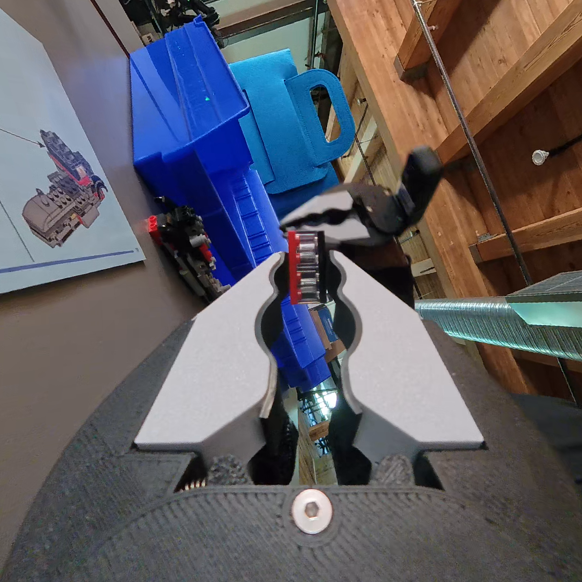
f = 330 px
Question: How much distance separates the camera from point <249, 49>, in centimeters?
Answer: 498.7 cm

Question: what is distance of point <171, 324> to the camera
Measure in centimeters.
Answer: 21.5 cm

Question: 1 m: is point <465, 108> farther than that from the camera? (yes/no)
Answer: Yes

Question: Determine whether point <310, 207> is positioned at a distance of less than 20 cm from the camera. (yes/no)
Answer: No

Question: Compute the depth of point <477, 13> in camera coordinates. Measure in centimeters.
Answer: 286.6 cm

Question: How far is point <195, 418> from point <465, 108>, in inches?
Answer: 171.7 in

